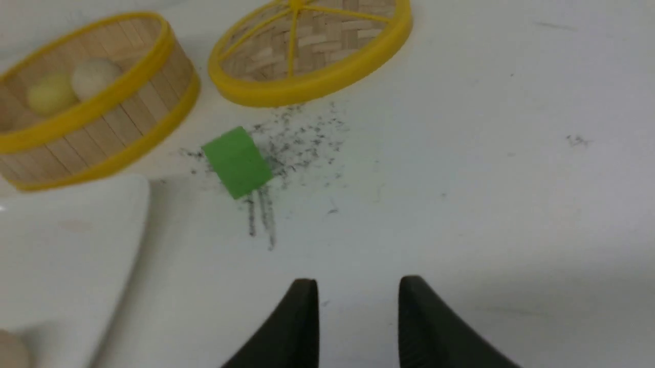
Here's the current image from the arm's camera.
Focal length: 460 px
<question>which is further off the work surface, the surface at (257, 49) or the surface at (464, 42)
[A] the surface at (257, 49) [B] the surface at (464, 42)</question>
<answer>[A] the surface at (257, 49)</answer>
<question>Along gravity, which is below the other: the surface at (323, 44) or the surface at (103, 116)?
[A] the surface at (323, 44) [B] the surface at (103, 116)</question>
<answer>[A] the surface at (323, 44)</answer>
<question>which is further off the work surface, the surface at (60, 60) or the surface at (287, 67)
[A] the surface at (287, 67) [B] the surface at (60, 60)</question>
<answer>[B] the surface at (60, 60)</answer>
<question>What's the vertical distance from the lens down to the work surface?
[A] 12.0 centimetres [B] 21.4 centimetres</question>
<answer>[B] 21.4 centimetres</answer>
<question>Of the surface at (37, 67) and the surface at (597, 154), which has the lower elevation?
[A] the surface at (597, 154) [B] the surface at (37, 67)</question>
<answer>[A] the surface at (597, 154)</answer>
